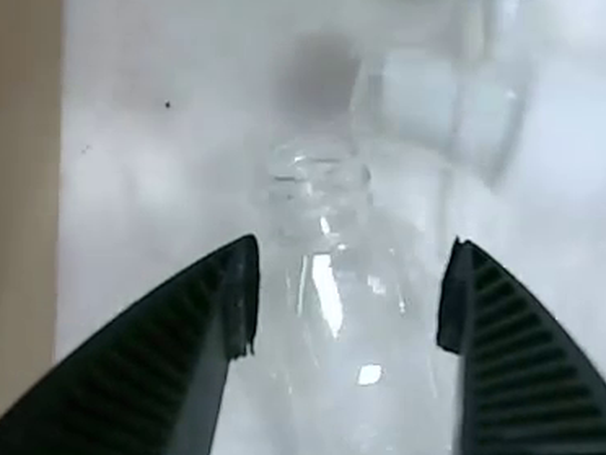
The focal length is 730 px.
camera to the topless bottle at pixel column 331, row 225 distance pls Close to 6.1 inches.
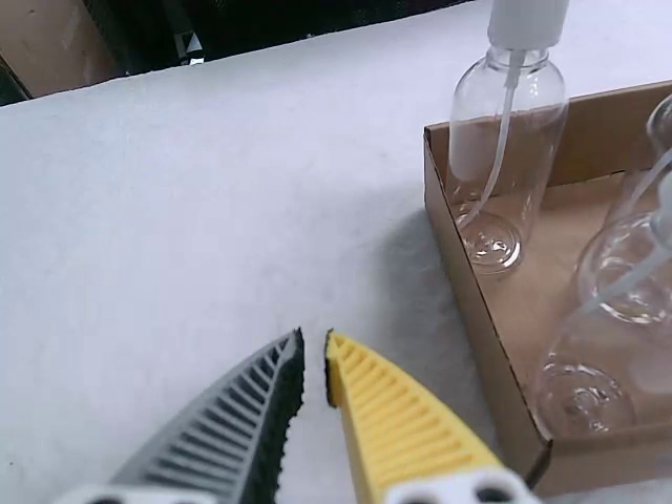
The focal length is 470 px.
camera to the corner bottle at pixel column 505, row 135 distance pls Close to 6.8 inches.
